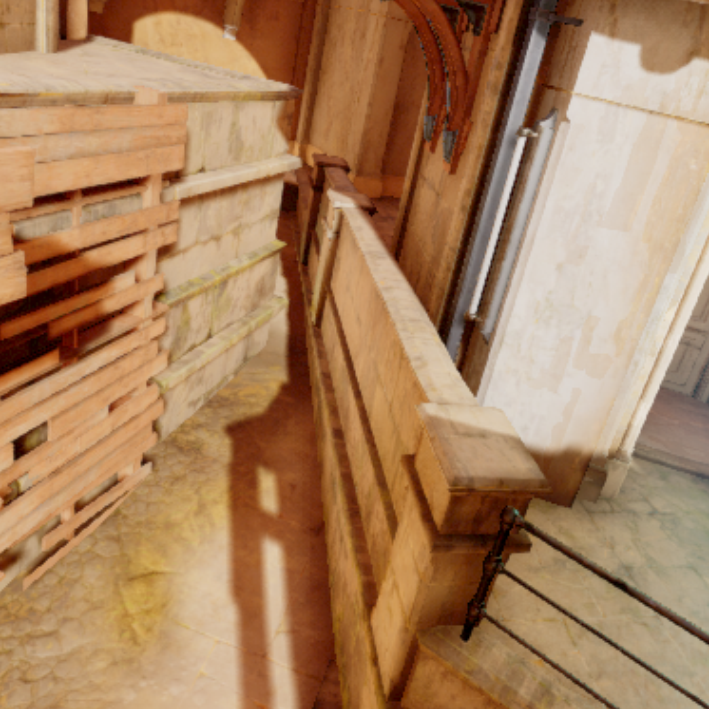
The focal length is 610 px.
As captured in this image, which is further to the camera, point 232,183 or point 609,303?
point 232,183

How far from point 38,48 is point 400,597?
6.15 metres

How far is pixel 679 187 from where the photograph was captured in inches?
151

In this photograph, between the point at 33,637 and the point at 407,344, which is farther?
the point at 33,637

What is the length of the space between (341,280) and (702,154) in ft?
15.0

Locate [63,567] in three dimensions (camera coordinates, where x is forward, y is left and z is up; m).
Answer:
(6.17, 2.71, -1.95)

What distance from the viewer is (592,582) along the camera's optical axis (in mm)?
4441

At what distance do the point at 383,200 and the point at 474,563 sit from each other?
10609 millimetres

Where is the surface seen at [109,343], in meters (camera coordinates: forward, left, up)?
(5.98, 2.31, 0.15)

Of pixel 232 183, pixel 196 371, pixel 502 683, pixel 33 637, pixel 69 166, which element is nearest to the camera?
pixel 502 683

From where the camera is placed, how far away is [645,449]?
6022 mm

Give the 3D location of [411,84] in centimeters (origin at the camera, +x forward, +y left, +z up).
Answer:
(1248, -124, 584)

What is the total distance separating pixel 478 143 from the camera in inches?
176

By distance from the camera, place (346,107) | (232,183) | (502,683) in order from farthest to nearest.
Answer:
1. (346,107)
2. (232,183)
3. (502,683)

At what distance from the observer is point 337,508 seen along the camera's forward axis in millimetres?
6521

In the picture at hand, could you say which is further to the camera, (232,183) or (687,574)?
(232,183)

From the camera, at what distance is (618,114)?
12.3 feet

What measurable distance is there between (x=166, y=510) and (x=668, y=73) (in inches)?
243

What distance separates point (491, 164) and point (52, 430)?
164 inches

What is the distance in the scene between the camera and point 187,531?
670 cm

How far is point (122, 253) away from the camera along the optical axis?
17.4 feet

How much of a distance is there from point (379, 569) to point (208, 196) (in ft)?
14.1

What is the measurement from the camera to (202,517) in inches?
270
